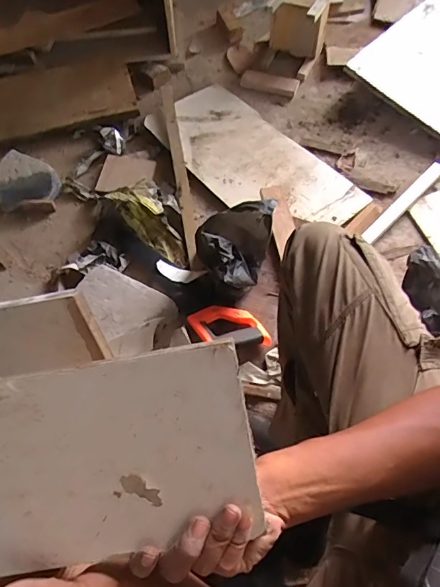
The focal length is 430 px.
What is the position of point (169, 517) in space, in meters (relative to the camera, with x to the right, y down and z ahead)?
(-0.037, 0.165, 0.302)

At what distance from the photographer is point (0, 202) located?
101.2cm

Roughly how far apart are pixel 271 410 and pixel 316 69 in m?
0.961

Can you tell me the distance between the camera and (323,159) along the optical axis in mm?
1102

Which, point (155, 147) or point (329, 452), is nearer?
point (329, 452)

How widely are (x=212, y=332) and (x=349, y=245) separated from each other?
32.6 cm

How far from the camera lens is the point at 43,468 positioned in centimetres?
30.0

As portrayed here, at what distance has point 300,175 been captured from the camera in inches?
42.05

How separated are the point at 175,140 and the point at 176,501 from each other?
967 mm

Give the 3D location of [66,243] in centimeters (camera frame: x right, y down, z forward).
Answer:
(-35.0, -10.9, 99.4)

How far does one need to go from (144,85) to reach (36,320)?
990 mm

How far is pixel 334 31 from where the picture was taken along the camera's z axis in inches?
51.91

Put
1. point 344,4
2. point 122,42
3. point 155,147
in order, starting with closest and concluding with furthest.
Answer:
point 155,147
point 122,42
point 344,4

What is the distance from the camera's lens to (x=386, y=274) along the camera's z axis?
0.569m

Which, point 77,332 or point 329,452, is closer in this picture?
point 329,452

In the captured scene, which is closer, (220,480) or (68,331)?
(220,480)

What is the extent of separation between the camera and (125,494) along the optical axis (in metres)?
0.302

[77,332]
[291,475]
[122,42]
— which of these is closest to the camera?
[291,475]

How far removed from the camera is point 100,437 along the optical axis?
0.296m

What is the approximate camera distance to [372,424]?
1.232ft

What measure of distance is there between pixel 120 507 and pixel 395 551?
0.857 feet

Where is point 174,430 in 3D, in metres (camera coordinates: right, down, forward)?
(-0.033, 0.098, 0.297)

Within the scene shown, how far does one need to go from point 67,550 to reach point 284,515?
17.0 centimetres
